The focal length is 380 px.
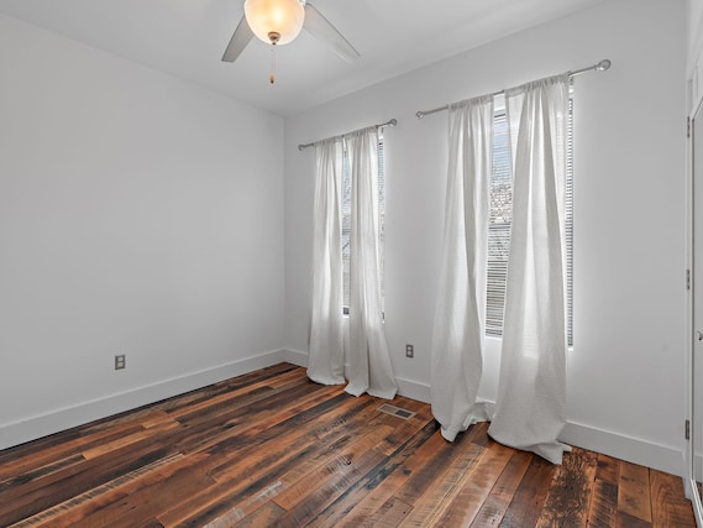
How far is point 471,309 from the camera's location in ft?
8.76

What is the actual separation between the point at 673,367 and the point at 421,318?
1.57 meters

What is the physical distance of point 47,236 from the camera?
2.53 m

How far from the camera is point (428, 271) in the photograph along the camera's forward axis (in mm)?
3045

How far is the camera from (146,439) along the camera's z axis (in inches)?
98.8

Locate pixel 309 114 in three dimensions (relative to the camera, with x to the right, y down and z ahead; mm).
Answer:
(-442, -1563, 3911)

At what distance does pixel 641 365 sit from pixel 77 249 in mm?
3751

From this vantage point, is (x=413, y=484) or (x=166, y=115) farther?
(x=166, y=115)

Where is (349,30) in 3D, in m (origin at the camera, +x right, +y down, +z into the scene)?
(-0.02, -1.59, 2.54)

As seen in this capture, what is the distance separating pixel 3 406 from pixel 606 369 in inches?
149

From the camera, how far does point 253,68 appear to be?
10.1 ft

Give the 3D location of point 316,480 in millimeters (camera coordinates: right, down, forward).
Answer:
(-192, 1190, 2064)

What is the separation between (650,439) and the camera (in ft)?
7.13

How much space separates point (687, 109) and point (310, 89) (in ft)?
8.94

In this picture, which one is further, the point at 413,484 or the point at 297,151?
the point at 297,151

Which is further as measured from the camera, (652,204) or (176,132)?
(176,132)

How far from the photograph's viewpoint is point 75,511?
1802 millimetres

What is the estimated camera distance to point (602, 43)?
2.27 m

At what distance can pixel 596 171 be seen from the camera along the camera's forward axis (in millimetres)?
2297

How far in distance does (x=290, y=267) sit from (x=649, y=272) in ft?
10.1

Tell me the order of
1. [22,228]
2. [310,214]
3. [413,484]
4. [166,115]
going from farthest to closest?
1. [310,214]
2. [166,115]
3. [22,228]
4. [413,484]

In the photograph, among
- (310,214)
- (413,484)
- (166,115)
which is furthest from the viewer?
(310,214)

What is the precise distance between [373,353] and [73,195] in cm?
261
